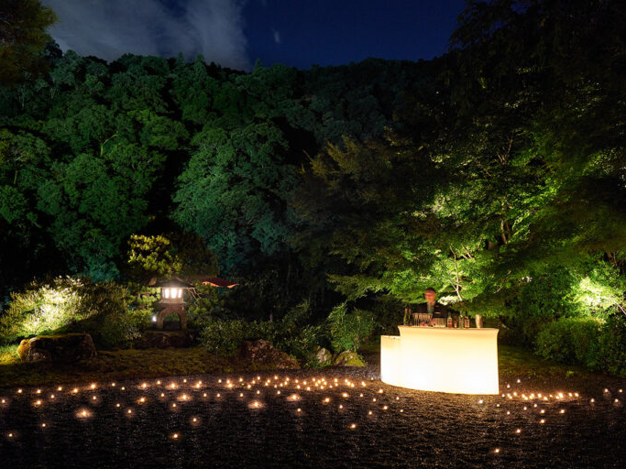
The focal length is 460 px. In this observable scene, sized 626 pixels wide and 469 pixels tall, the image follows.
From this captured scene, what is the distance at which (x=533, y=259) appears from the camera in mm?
7963

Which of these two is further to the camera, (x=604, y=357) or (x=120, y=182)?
(x=120, y=182)

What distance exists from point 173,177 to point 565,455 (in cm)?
1641

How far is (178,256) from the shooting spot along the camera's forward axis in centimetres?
1289

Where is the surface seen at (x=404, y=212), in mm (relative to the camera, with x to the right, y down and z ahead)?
(1877, -442, 9398)

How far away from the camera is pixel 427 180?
9472 mm

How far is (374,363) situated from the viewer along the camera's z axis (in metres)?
10.4

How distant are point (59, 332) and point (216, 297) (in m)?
4.39

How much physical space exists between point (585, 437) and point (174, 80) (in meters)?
19.7

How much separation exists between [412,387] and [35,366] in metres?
6.22

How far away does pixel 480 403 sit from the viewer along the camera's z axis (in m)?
5.76

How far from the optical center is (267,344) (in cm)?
968

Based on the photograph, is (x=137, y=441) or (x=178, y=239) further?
(x=178, y=239)

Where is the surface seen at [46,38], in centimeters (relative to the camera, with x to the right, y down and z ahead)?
(-427, -313, 720)

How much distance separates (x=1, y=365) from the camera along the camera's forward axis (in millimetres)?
7574

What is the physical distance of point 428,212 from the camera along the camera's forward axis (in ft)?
30.0

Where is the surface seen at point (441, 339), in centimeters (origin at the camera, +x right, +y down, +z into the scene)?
(181, 148, 647)

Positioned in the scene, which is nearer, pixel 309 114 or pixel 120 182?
pixel 120 182

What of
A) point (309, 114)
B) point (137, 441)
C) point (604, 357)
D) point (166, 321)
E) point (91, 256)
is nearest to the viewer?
point (137, 441)

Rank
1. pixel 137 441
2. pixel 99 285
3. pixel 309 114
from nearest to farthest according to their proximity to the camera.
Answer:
pixel 137 441 < pixel 99 285 < pixel 309 114

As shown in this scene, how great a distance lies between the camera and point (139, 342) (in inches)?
399

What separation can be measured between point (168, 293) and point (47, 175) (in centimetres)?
743

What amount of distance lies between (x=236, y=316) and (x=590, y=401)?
837 cm
